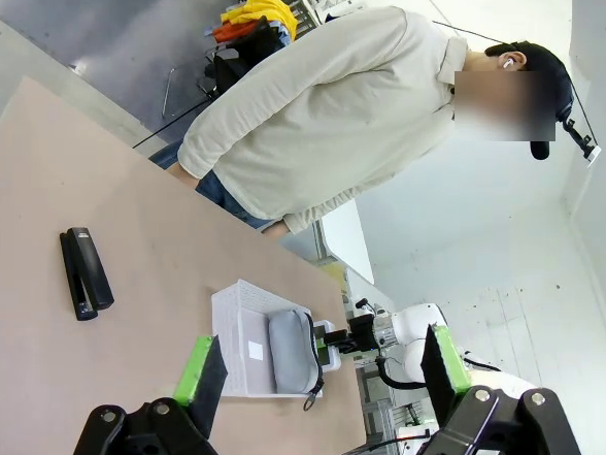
Camera-to-surface at [338, 236] range?

Somewhere near 1.56m.

What's the camera depth reading for the surface at [396, 208]?

About 3.38m.

Which is nearest the camera out of the surface at [69, 106] and the surface at [134, 186]?

That would be the surface at [69, 106].

Estimate depth: the surface at [385, 198].

3.25m from the camera.

Can you tell how far the surface at [7, 253] is from the camera?

About 0.35m from the camera.

